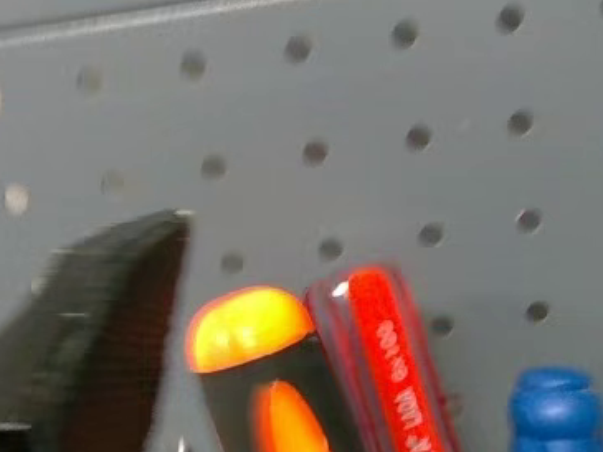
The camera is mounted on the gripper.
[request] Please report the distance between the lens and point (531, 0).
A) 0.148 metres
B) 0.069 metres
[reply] A
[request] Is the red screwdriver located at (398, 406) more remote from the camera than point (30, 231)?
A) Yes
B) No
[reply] B
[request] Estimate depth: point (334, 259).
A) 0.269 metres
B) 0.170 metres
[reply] B
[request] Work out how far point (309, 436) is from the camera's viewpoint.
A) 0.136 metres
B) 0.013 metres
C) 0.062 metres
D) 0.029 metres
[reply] A
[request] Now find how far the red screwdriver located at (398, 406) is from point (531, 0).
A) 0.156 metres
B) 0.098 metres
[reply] B
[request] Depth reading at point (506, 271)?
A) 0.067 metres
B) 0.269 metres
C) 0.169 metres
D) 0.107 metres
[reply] C
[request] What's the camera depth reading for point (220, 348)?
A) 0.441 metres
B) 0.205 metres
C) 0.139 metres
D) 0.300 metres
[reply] C
